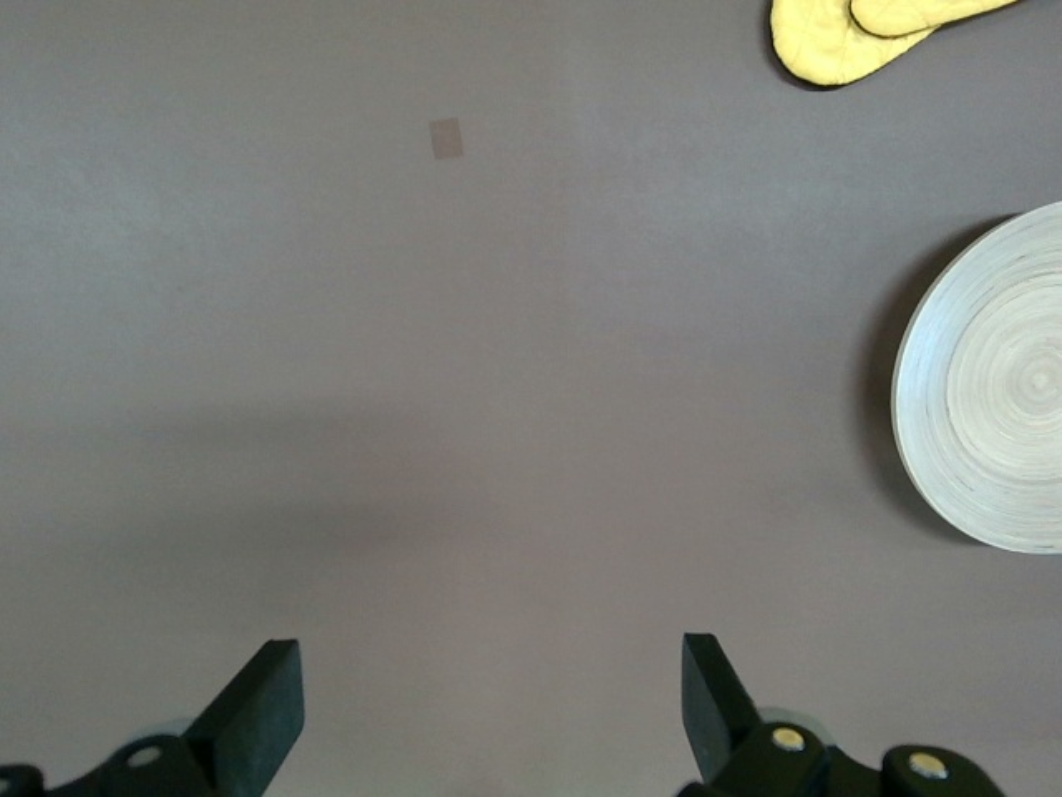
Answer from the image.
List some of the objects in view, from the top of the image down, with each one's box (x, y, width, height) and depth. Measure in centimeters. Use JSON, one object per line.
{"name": "yellow oven mitt", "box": [770, 0, 163, 86], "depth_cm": 49.4}
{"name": "round white plate", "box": [893, 203, 169, 350], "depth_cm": 54.1}

